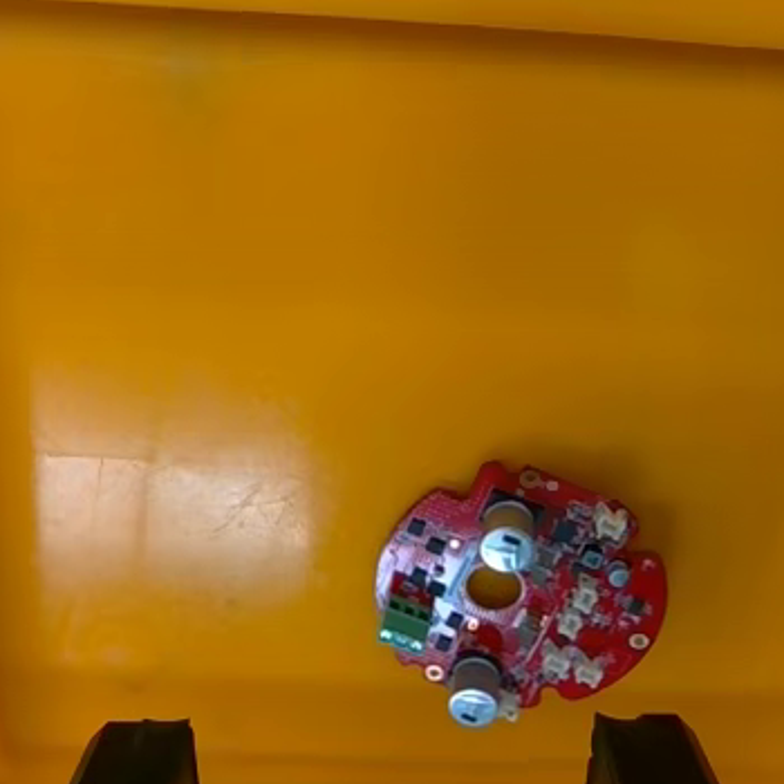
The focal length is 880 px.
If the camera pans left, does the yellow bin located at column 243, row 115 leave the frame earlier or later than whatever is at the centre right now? Later
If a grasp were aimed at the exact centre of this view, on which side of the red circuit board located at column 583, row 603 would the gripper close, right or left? Left
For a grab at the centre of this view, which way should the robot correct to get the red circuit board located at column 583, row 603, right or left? Right
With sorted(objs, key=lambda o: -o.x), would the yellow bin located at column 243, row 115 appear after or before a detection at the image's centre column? After
